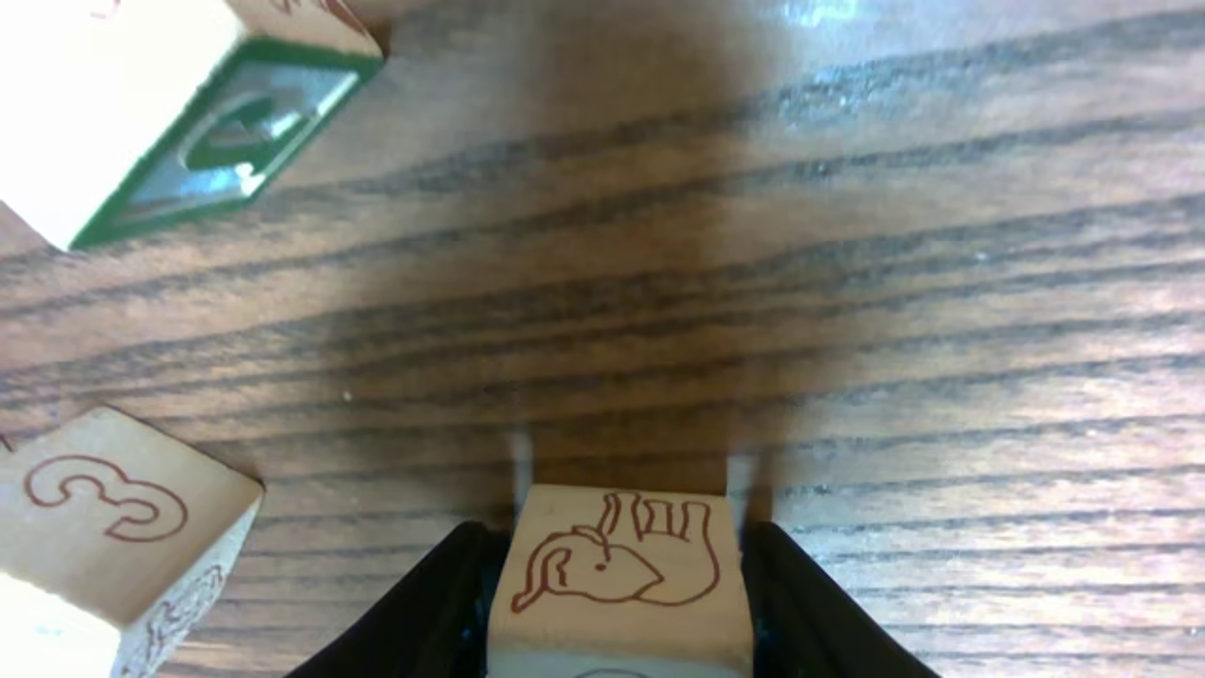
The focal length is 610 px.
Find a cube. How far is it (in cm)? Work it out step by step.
Pixel: (622, 603)
Opposite edges: (501, 581), (742, 581)
Span in pixels = 742 − 501 = 241 px
Real span ≈ 3.0 cm
Distance from the camera = focal length × real span ÷ span in pixels = 610 × 3.0 ÷ 241 = 7.6 cm
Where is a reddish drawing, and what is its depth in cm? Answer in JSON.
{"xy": [153, 507], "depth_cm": 8.7}
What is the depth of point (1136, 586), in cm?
9.4
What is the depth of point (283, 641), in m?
0.114
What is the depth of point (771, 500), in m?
0.094
